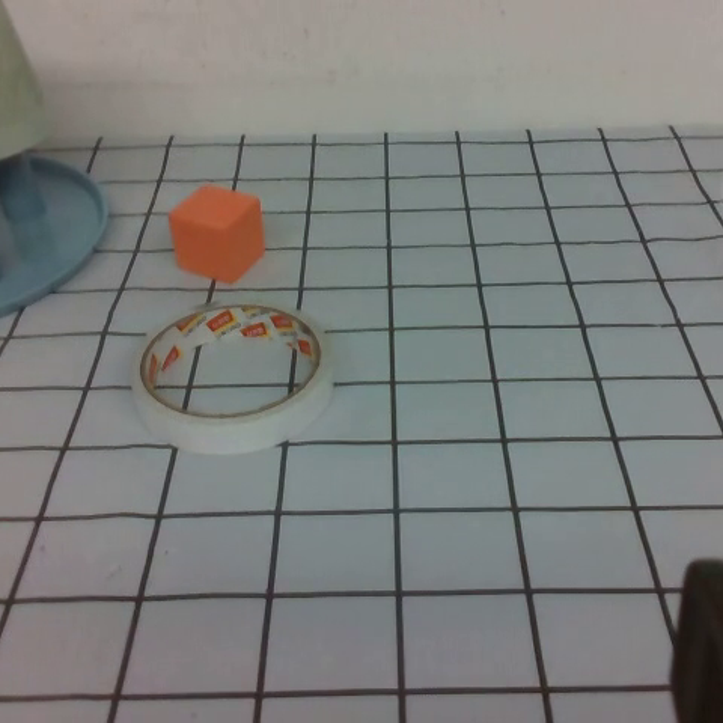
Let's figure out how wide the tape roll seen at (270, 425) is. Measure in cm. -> 9.1 cm.
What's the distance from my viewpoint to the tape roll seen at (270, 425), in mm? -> 403 mm.
